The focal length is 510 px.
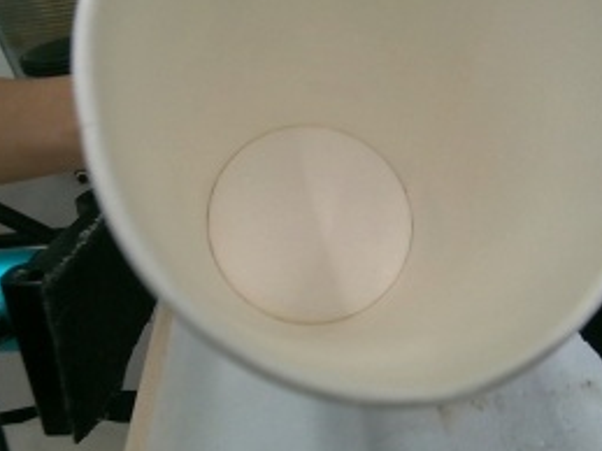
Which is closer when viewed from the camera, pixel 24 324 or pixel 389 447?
pixel 24 324

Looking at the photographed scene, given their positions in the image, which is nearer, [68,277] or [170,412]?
[68,277]

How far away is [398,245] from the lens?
0.121m

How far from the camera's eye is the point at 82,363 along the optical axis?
74mm

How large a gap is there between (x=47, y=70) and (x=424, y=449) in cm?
228.5

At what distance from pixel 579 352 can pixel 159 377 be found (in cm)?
21.7

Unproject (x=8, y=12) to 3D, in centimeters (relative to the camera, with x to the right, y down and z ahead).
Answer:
(-125.2, -91.0, 217.9)

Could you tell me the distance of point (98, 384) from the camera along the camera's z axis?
7.8 cm

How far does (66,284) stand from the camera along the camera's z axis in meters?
0.072

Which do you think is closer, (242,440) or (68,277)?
(68,277)

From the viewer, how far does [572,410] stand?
0.219 meters

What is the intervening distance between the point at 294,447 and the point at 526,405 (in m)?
0.107

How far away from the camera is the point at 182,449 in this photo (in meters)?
0.235

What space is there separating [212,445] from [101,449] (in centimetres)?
19.4

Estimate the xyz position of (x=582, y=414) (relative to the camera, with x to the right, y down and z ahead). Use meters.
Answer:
(0.124, 0.083, 0.217)

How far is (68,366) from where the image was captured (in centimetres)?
7.1

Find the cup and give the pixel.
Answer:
[359,173]

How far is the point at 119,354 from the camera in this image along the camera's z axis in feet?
0.280
